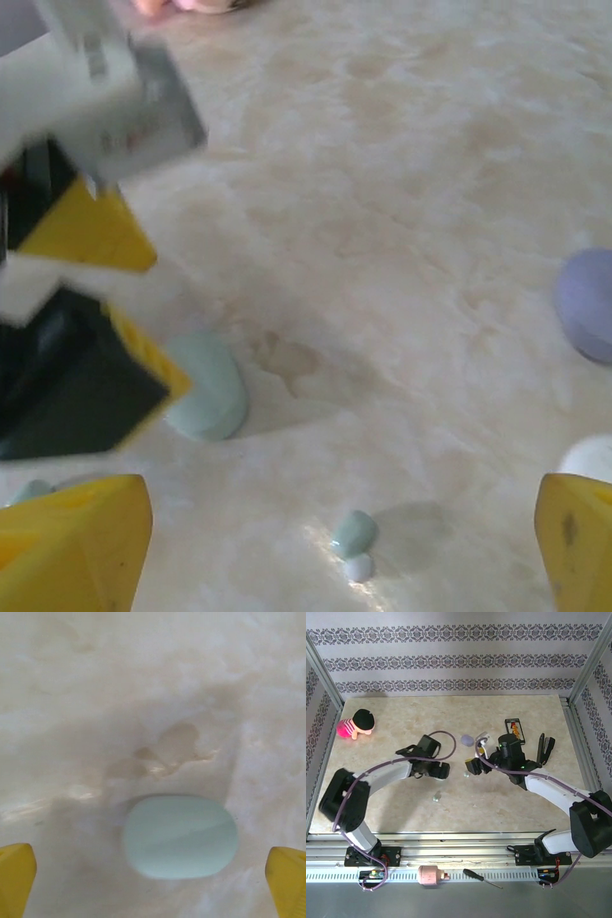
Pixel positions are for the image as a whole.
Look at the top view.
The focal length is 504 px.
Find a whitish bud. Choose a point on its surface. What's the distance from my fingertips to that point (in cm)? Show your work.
Where the fingertips would meet: at (343, 500), depth: about 9.3 cm
Whitish bud: at (358, 569), depth: about 21.2 cm
Forward = object depth - fingertip depth = 21.2 - 9.3 = 11.9 cm
Right of the fingertips: about 0.7 cm
Down from the fingertips: about 7.4 cm
Total distance = sqrt(forward^2 + right^2 + down^2) = sqrt(11.9^2 + 0.7^2 + 7.4^2) = 14.0 cm
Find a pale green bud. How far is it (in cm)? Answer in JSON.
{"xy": [352, 526], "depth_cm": 21.8}
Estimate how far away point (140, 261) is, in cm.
24.9
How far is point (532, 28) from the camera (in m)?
0.417
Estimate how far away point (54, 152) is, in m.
0.193
